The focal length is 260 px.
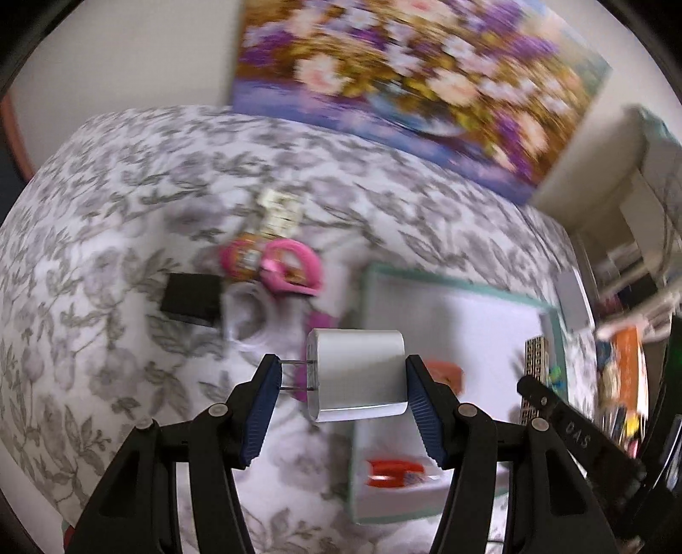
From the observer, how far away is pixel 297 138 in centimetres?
35.6

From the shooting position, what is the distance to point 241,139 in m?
0.335

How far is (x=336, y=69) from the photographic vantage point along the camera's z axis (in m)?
0.295

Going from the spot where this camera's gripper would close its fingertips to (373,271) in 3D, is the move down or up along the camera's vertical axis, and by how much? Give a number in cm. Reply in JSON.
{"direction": "up", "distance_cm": 5.5}

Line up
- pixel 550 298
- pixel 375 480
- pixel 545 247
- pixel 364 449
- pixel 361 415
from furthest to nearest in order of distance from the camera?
pixel 545 247, pixel 550 298, pixel 364 449, pixel 375 480, pixel 361 415

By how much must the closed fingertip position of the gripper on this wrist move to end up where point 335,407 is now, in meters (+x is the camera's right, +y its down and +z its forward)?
(-0.002, 0.014, -0.027)

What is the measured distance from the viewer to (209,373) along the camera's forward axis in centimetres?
20.2

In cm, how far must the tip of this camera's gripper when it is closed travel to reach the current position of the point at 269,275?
10.8

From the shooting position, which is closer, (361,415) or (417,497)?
(361,415)

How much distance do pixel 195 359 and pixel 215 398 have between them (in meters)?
0.039

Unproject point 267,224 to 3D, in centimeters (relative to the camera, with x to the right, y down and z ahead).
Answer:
(-7.1, -6.7, 24.4)

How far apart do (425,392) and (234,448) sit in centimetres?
6.7

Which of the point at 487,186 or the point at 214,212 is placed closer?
the point at 214,212

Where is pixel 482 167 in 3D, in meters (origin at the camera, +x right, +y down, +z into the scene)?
(0.257, -0.226, 0.381)

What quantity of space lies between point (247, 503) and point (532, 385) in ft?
0.816

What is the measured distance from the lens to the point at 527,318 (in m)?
0.301

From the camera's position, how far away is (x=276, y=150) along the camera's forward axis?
33.5 centimetres

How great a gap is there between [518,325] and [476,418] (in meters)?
0.298

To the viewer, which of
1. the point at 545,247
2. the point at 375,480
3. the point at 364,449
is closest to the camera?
the point at 375,480

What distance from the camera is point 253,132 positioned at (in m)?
0.346

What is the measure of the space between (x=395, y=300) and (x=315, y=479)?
19.0cm

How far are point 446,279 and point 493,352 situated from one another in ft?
0.357

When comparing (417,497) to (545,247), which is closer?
(417,497)

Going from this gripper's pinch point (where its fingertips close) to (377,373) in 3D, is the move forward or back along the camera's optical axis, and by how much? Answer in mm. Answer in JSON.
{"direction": "back", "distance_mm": 20}

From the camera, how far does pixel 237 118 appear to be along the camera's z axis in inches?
14.17

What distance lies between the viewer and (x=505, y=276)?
0.326 meters

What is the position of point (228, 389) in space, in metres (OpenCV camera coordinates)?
(-0.096, 0.083, 0.200)
